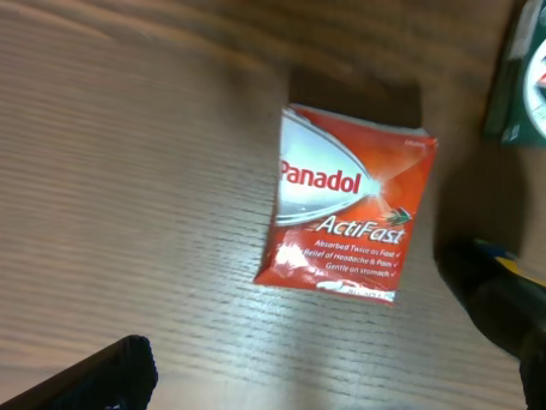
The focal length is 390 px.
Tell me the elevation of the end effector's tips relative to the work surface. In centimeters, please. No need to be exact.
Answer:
12 centimeters.
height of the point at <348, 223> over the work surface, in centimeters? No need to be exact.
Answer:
4 centimeters.
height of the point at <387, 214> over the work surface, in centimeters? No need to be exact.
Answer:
4 centimeters.
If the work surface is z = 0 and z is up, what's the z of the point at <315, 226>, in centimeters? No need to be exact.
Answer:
4 centimeters.
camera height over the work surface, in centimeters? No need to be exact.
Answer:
21 centimeters.
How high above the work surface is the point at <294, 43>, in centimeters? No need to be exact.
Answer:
0 centimeters.
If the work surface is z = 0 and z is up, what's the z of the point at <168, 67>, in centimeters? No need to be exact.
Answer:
0 centimeters.
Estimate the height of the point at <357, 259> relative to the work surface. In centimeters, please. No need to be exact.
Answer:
4 centimeters.
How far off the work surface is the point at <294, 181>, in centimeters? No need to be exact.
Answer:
4 centimeters.
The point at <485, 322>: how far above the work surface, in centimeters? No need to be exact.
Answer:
6 centimeters.
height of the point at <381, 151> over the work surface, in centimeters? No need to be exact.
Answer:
4 centimeters.
